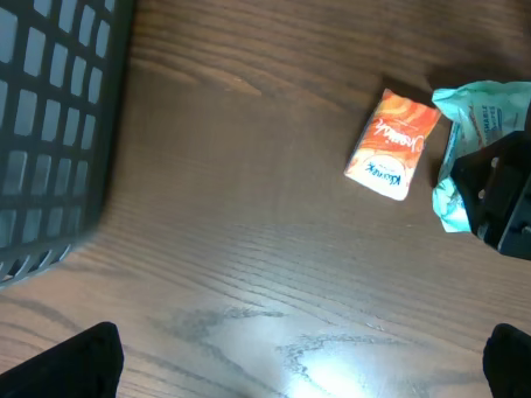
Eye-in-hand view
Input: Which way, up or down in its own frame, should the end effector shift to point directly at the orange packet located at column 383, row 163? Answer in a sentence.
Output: In gripper coordinates, the vertical direction toward the orange packet located at column 383, row 163 is down.
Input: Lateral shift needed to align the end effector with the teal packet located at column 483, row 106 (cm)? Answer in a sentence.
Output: Taken left-right from the claw, the teal packet located at column 483, row 106 is located 13.8 centimetres to the right.
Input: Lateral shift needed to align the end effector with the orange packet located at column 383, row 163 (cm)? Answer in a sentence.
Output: Taken left-right from the claw, the orange packet located at column 383, row 163 is located 6.2 centimetres to the right.
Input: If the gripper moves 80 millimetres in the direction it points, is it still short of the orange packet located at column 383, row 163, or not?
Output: Yes.
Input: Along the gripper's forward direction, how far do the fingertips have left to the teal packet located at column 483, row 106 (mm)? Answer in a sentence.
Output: The forward offset of the teal packet located at column 483, row 106 from the gripper's fingertips along the gripper's pointing direction is 222 millimetres.
